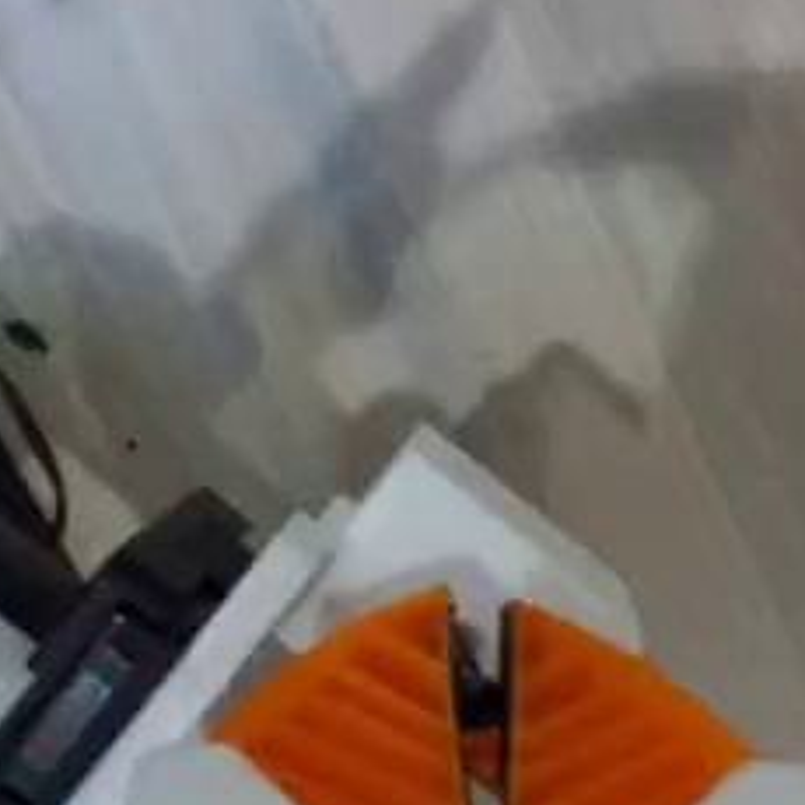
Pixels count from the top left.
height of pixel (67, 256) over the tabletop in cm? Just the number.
0.0

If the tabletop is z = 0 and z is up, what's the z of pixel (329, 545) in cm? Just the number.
16.9

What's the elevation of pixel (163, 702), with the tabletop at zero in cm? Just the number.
18.4

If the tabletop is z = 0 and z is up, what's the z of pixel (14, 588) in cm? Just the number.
16.5

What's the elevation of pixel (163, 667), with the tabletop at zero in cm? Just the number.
18.2

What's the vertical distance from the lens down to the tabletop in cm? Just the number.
35.8

